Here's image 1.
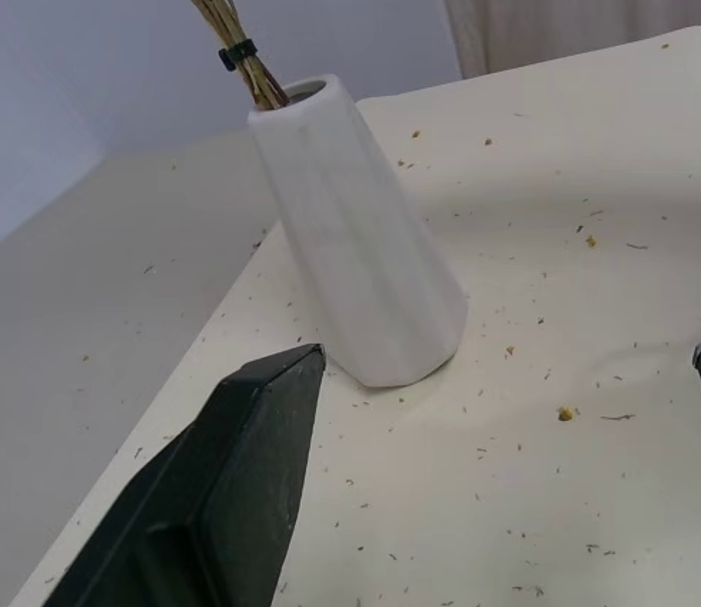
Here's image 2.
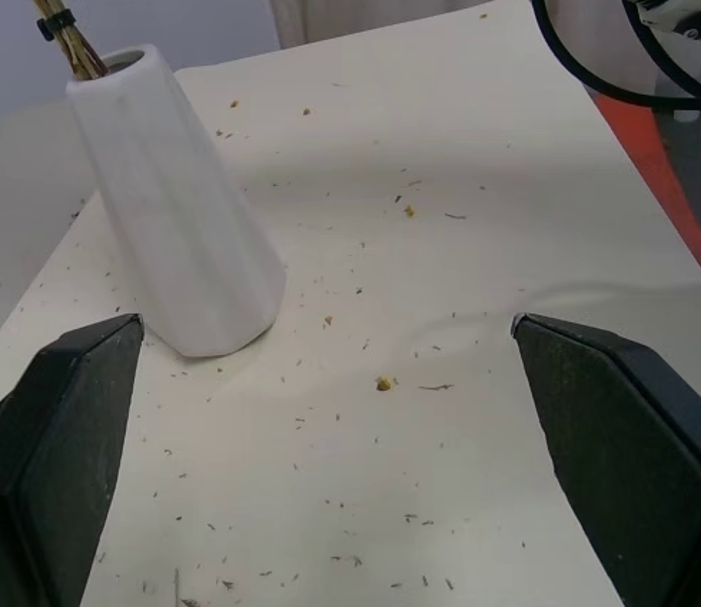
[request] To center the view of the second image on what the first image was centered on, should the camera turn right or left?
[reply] left
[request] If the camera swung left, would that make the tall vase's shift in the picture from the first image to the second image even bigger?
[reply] no
